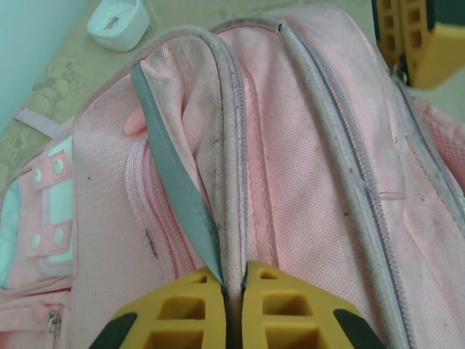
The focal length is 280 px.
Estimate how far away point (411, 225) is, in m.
0.129
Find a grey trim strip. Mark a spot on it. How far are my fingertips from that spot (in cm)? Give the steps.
Where the fingertips would meet: at (231, 276), depth ≈ 9.4 cm
Grey trim strip: at (178, 189), depth ≈ 9.6 cm
Ahead = object depth − fingertip depth = 9.6 − 9.4 = 0.2 cm
Right of the fingertips ≈ -1.8 cm
Down from the fingertips ≈ -2.9 cm
Straight-line distance = √(ahead² + right² + down²) = √(0.2² + (-1.8)² + (-2.9)²) = 3.4 cm
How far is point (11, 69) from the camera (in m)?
0.518
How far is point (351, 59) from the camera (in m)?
0.126
